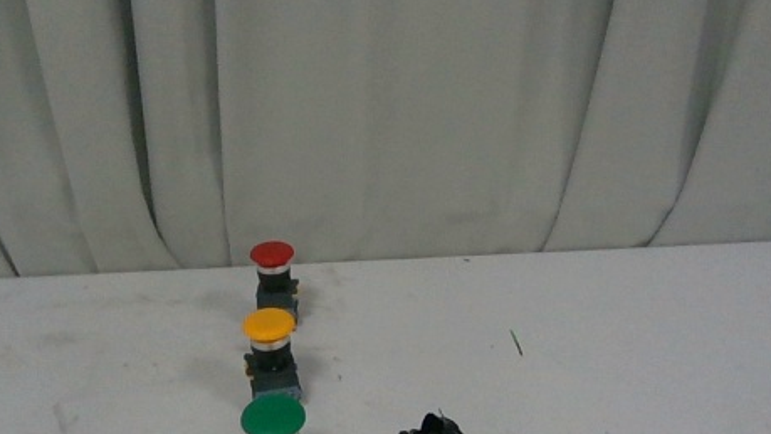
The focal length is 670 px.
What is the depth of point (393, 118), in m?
0.607
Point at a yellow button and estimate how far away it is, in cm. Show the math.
Pixel: (267, 327)
Edges: (244, 326), (294, 326)
Size in the image = 294 - 244 = 50 px
Actual size ~ 3.6 cm
Depth = focal length * actual size / size in the image = 670 * 3.6 / 50 = 48.2 cm
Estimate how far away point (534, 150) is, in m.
0.636
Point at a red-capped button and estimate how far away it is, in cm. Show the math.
Pixel: (272, 253)
Edges: (251, 254), (293, 254)
Size in the image = 293 - 251 = 42 px
Actual size ~ 3.6 cm
Depth = focal length * actual size / size in the image = 670 * 3.6 / 42 = 57.4 cm
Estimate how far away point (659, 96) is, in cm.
60.2
